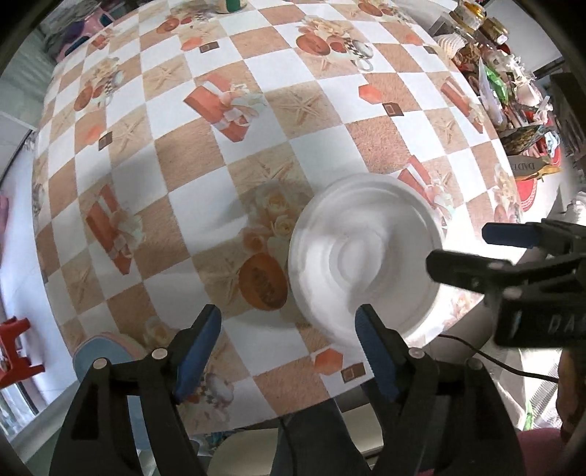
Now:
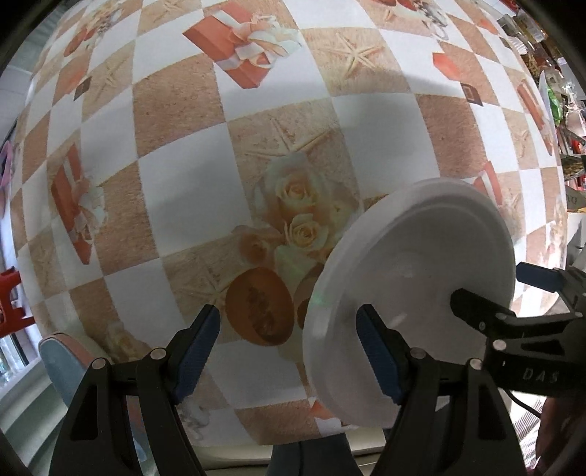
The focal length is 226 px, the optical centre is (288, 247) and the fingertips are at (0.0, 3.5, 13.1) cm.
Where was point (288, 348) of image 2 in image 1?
[287, 310]
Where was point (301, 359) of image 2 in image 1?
[298, 319]
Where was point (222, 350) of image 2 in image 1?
[238, 320]
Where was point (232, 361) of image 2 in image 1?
[247, 328]
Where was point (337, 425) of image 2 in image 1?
[340, 380]
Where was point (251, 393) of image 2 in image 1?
[265, 357]
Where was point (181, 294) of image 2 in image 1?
[207, 281]
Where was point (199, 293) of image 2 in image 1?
[220, 277]
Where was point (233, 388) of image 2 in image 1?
[251, 355]
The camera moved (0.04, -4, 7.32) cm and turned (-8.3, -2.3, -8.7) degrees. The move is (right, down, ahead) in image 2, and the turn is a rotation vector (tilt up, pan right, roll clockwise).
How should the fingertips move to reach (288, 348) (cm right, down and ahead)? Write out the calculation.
In image 1: (287, 310)
Lens distortion: too large to triangulate
Depth by eye ≈ 14.3 cm
Right of the camera ≈ 0.0 cm
Down from the camera ≈ 6.9 cm
From the fingertips = (right, down, depth) − fingertips = (0.0, 6.9, 14.3) − (0.0, 3.5, 13.1) = (0.0, 3.4, 1.2) cm
Would the fingertips close on that exact spot? no
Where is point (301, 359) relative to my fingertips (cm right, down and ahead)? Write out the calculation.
In image 1: (298, 319)
Lens distortion: too large to triangulate
Depth by eye ≈ 14.5 cm
Right of the camera ≈ 0.9 cm
Down from the camera ≈ 7.9 cm
From the fingertips = (right, down, depth) − fingertips = (0.9, 7.9, 14.5) − (0.0, 3.5, 13.1) = (0.9, 4.4, 1.4) cm
Would the fingertips close on that exact spot? no
